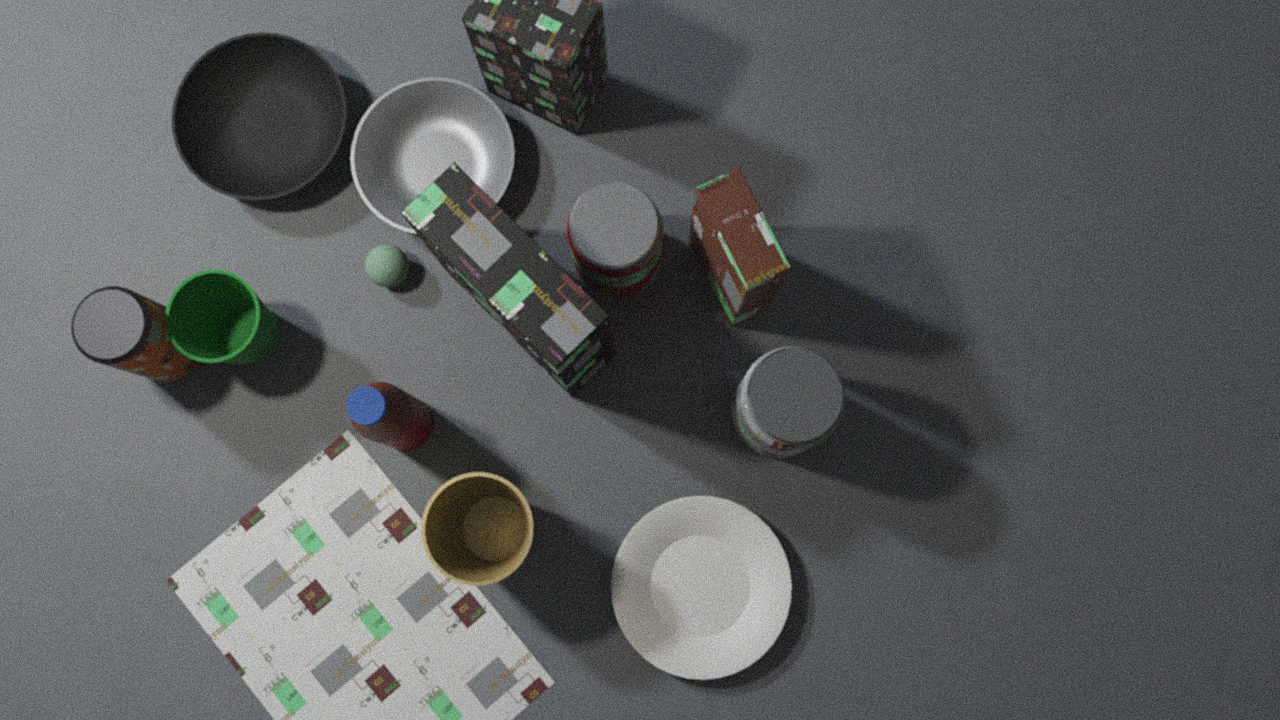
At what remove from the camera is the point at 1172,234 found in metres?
1.073

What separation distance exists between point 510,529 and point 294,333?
0.274 meters

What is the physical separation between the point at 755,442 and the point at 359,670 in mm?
408

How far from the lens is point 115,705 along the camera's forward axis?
1.014 meters

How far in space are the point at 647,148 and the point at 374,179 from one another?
0.259 m

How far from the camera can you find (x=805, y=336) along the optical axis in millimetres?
1060

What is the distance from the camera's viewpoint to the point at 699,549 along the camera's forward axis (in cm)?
102.8

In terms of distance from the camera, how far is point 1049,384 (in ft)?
3.452

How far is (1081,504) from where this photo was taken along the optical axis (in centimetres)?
103.6

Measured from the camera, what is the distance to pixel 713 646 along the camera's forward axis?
1011mm

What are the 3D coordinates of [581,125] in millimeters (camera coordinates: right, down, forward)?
(-56, -223, 1082)

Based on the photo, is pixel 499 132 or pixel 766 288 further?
pixel 499 132

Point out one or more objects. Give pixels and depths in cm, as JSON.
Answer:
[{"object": "cup", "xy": [477, 529], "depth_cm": 103.1}, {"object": "bowl", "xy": [428, 143], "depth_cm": 108.5}]

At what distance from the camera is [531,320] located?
863 mm

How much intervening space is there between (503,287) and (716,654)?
0.386 m

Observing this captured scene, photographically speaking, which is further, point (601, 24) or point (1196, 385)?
point (1196, 385)

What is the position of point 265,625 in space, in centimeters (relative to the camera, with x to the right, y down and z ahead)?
(-33.7, 23.9, 102.3)

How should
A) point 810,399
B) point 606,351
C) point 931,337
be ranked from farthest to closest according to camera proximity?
point 931,337 → point 606,351 → point 810,399
